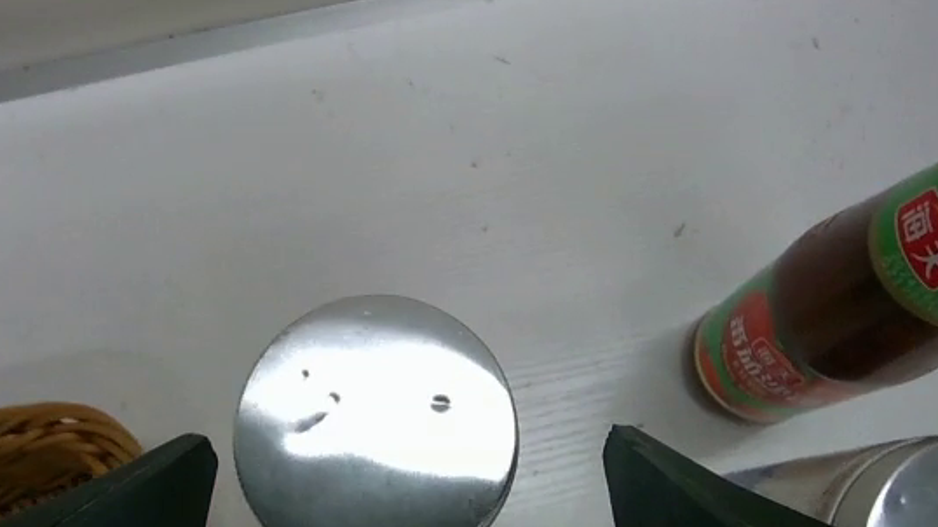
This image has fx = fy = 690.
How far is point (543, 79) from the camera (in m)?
0.327
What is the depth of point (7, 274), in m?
0.309
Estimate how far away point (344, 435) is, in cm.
13.8
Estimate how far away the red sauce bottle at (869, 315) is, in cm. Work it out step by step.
True size ≈ 5.0 cm
Endpoints: (822, 222), (902, 381)
Apparent size = √((902 − 822)² + (381 − 222)²) = 178 px
Distance from the camera = focal length × true size ÷ apparent size = 690 × 5.0 ÷ 178 = 19.4 cm
